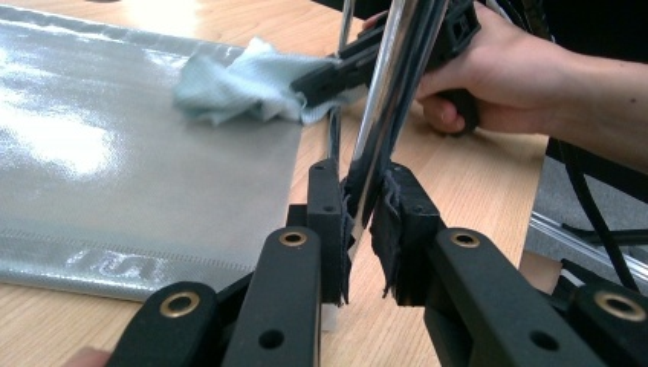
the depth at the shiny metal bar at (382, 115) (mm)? 82 mm.
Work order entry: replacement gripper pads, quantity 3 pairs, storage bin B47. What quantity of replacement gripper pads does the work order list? The work order lists 3 pairs of replacement gripper pads.
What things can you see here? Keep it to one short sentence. I can see black gripper jaws, shiny metal bars, a pale blue cloth, a grey sheet, a hand holding a black tool, and a wooden table.
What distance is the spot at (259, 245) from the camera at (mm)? 179 mm.
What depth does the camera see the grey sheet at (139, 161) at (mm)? 209 mm.
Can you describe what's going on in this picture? A black gripper in the foreground has its jaws on either side of a shiny metal bar above a wood-look table. Behind it, a person's hand holds a black tool whose end is at a crumpled pale blue cloth. The cloth rests on a shiny grey sheet with a stitched edge.
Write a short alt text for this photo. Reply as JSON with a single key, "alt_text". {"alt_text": "Black gripper jaws around a shiny metal bar, with a hand and a pale blue cloth behind them on a wooden table"}
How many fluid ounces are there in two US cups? Two US cups hold 16 US fluid ounces.
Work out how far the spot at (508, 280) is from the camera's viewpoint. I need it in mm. 61 mm.
